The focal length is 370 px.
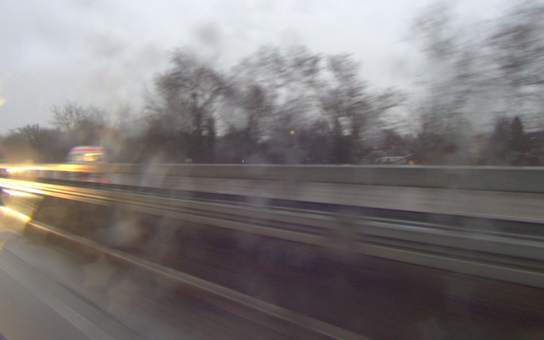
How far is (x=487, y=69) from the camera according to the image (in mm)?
17479

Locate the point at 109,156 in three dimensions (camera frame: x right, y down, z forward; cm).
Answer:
(-1270, -108, 2900)

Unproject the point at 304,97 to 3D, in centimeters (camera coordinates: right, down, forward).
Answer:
(246, -540, 2782)

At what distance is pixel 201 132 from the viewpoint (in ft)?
123

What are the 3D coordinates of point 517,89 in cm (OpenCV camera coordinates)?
(1339, -425, 1952)

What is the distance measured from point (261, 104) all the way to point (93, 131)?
30584mm

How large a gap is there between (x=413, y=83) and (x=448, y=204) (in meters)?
18.7

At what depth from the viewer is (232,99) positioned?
33.2 metres

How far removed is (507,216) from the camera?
3.27m

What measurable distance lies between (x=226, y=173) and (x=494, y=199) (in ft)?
94.9

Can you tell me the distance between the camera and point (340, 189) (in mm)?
3808

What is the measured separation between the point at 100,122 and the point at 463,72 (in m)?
42.2

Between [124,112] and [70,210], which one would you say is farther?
[124,112]

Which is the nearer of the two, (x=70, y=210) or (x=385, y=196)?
(x=385, y=196)

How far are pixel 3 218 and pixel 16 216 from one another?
0.55 metres

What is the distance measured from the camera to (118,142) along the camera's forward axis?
46.2 meters

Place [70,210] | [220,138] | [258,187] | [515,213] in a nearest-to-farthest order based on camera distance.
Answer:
[515,213]
[258,187]
[70,210]
[220,138]

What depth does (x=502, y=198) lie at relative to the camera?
9.58ft

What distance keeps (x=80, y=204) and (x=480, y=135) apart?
2008 cm

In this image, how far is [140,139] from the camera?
44.2 meters

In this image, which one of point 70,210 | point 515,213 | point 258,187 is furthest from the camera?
point 70,210

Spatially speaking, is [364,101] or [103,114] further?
[103,114]

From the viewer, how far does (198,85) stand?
1297 inches
